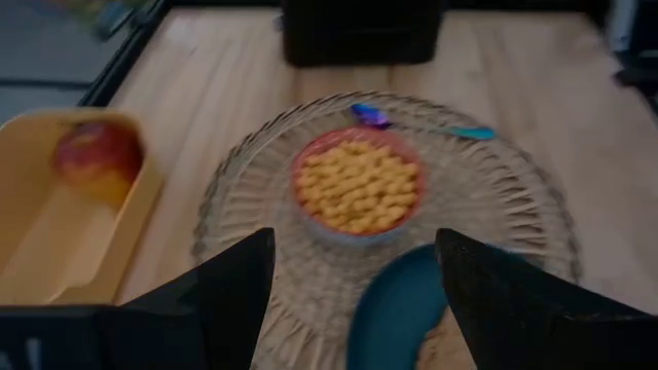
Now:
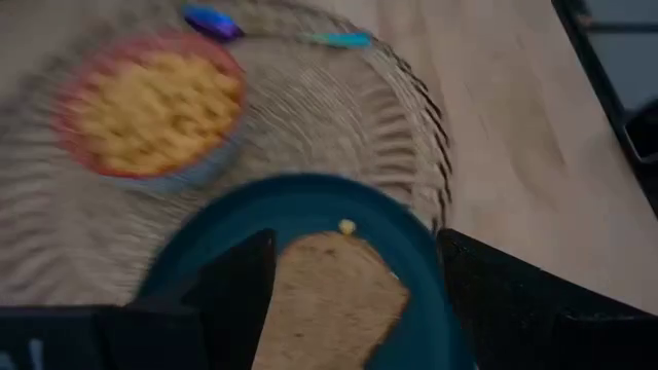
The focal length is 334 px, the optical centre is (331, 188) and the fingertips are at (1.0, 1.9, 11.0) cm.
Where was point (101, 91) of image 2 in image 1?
[316, 168]
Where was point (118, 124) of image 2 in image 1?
[331, 193]
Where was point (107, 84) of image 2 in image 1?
[320, 163]
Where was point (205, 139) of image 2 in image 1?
[397, 210]
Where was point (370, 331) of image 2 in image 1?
out of view
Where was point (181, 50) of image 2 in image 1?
[372, 141]
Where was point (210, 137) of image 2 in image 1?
[401, 209]
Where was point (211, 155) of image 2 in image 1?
[401, 223]
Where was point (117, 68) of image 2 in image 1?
[327, 152]
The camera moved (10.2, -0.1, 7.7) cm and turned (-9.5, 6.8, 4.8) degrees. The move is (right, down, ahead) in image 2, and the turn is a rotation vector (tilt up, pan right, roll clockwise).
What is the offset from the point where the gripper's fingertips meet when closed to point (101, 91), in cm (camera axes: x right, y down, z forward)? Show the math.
In image 1: (316, 168)
Lens distortion: small
Corrected for the turn = (316, 168) rotated by (9.5, -6.8, -4.8) degrees = (271, 114)
Parallax in x = 271 - 101 = 170 px
Pixels from centre = 271 - 331 = -60 px
Depth = (focal length * move right - pixels from centre * move ahead) / parallax = (334 * 10.2 - (-60) * 7.7) / 170 = (3406.8 - (-462)) / 170 = 3868.8 / 170 = 22.8 cm
Right of the camera ~ -15.9 cm
Down from the camera ~ -6.7 cm
From the fingertips = (right, down, depth) - fingertips = (-15.9, -6.7, 22.8) - (1.0, 1.9, 11.0) = (-16.9, -8.6, 11.8) cm
Between the fingers? no
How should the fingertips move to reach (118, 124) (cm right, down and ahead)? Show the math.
In image 1: (331, 193)
Lens distortion: small
Corrected for the turn = (331, 193) rotated by (9.5, -6.8, -4.8) degrees = (289, 139)
Parallax in x = 289 - 118 = 171 px
Pixels from centre = 289 - 331 = -42 px
Depth = (focal length * move right - pixels from centre * move ahead) / parallax = (334 * 10.2 - (-42) * 7.7) / 171 = (3406.8 - (-323.4)) / 171 = 3730.2 / 171 = 21.8 cm
Right of the camera = (x - centre x) * depth / focal length = (118 - 331) * 21.8 / 334 = -13.9 cm
Down from the camera = (y - centre y) * depth / focal length = (124 - 188) * 21.8 / 334 = -4.2 cm
From the fingertips = (right, down, depth) - fingertips = (-13.9, -4.2, 21.8) - (1.0, 1.9, 11.0) = (-14.9, -6.1, 10.8) cm
Between the fingers? no
